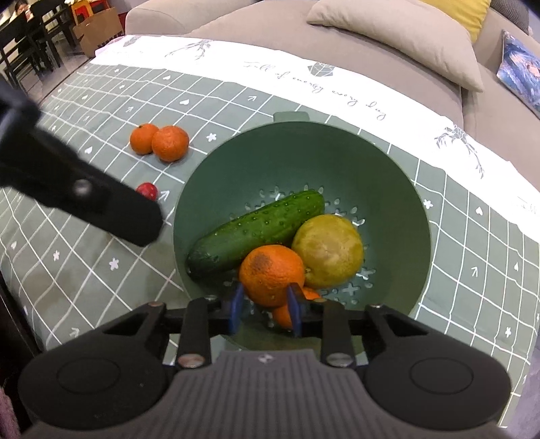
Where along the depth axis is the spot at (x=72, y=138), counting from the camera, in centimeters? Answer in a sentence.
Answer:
The estimated depth of the spot at (x=72, y=138) from the camera is 33 cm.
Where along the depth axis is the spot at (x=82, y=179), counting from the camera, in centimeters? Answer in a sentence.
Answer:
The camera sees the spot at (x=82, y=179) at a depth of 6 cm.
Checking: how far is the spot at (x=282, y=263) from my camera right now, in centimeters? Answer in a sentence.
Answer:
Along the camera's viewing axis, the spot at (x=282, y=263) is 16 cm out.
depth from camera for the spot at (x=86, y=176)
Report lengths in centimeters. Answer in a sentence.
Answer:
Looking through the camera, the spot at (x=86, y=176) is about 6 cm away.
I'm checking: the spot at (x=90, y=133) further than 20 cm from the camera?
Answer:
yes
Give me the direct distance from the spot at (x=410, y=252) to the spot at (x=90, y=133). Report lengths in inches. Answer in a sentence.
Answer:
The real-world distance between the spot at (x=410, y=252) and the spot at (x=90, y=133) is approximately 19 in.
